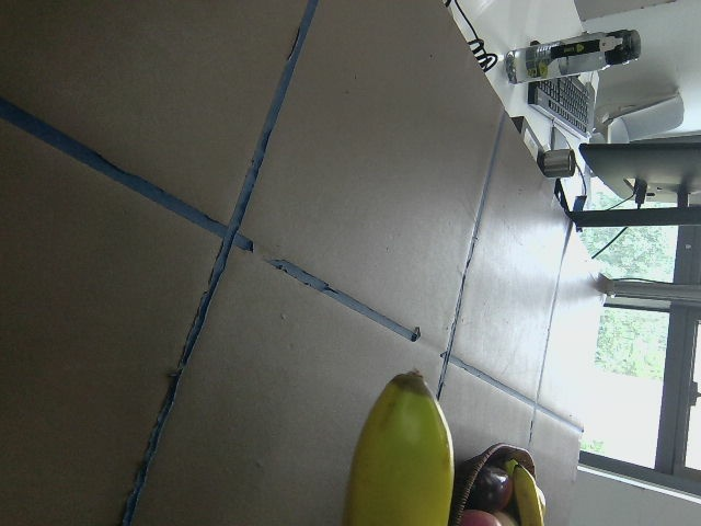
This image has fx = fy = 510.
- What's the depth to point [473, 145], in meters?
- About 0.717 m from the camera.
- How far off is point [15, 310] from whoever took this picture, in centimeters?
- Point [15, 310] sits about 28.3 cm away.
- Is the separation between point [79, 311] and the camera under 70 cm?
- yep
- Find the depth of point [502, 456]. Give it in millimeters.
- Close to 769 mm.
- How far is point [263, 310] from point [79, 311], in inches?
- 5.9 in or so.
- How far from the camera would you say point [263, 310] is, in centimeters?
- Point [263, 310] sits about 42.7 cm away.
